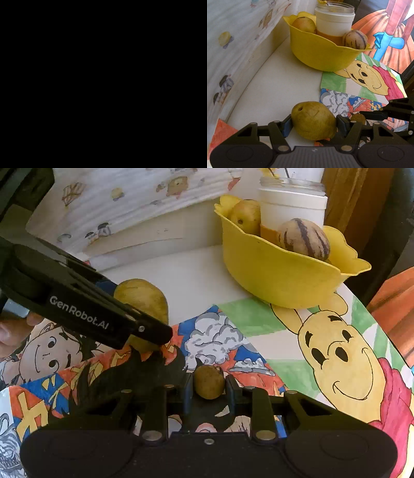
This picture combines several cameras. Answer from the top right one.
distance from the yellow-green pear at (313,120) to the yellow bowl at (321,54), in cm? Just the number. 12.8
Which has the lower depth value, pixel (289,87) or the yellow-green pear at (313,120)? yellow-green pear at (313,120)
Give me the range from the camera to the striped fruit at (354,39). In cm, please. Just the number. 16.9
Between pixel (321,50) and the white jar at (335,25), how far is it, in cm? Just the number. 5.7
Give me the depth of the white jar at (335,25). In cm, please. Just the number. 17.6
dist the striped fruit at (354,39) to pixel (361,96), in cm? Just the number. 12.6
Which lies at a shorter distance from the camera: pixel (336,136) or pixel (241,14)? pixel (241,14)
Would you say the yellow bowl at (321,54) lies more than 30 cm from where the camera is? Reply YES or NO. NO
